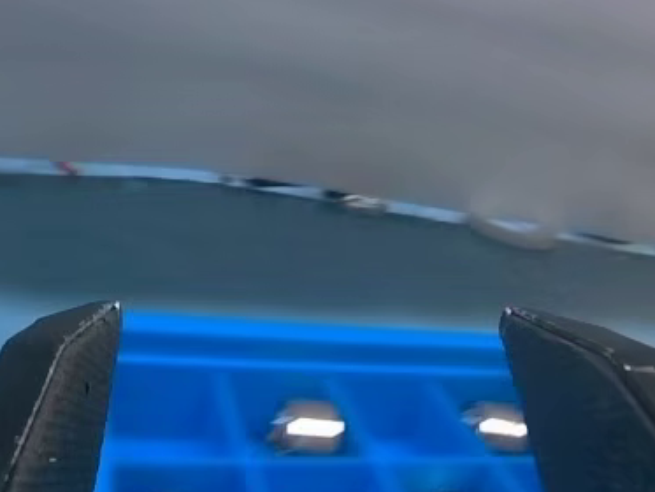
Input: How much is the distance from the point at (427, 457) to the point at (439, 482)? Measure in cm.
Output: 1.0 cm.
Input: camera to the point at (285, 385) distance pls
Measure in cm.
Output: 30.1 cm.
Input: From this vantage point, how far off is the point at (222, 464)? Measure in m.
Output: 0.246 m.
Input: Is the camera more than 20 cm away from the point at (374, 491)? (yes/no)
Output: Yes.
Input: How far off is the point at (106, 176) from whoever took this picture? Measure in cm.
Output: 60.3 cm.
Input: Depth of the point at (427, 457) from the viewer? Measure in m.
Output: 0.283 m.
